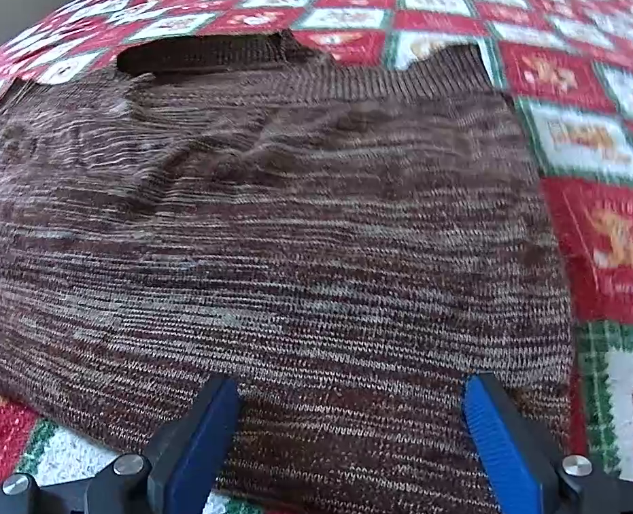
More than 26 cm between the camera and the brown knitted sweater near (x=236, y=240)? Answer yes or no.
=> no
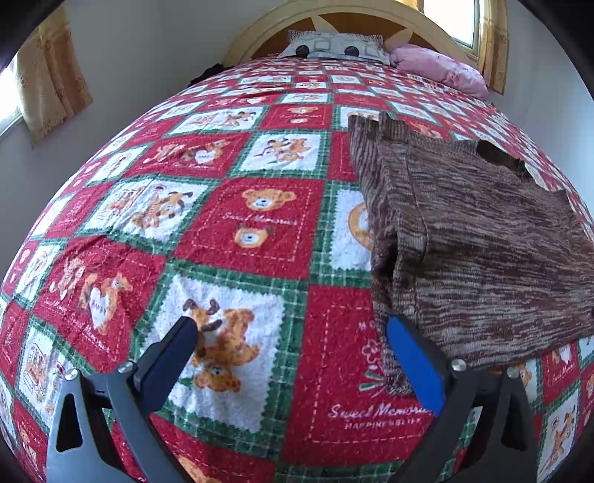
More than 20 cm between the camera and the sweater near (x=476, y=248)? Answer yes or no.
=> no
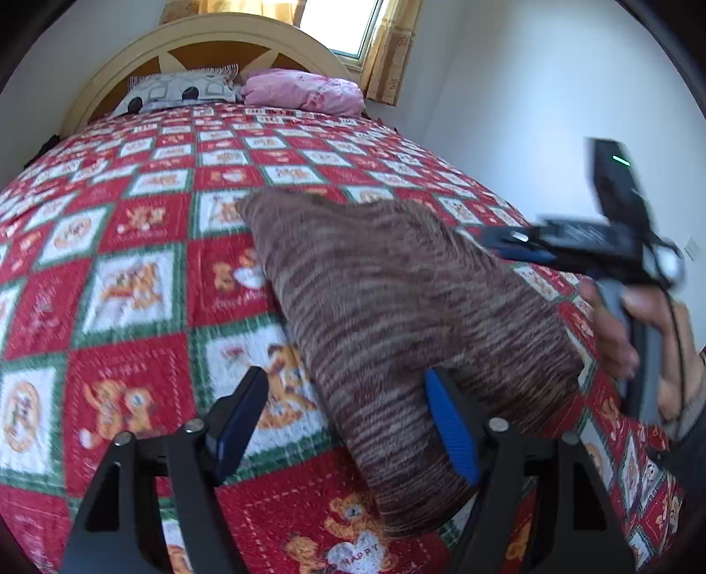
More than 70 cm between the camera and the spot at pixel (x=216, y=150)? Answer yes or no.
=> no
